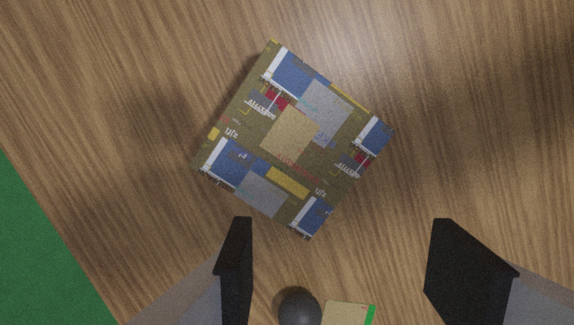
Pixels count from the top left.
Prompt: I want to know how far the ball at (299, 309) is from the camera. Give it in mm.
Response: 270 mm

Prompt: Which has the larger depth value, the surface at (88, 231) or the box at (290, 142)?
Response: the surface at (88, 231)

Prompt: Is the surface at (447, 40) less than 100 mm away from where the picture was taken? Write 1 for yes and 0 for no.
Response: 0

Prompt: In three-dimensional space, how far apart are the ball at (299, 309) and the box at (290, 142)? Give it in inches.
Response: 6.5 in

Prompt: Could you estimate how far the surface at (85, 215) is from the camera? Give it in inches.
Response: 10.8 in

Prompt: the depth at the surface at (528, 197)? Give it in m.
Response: 0.288 m

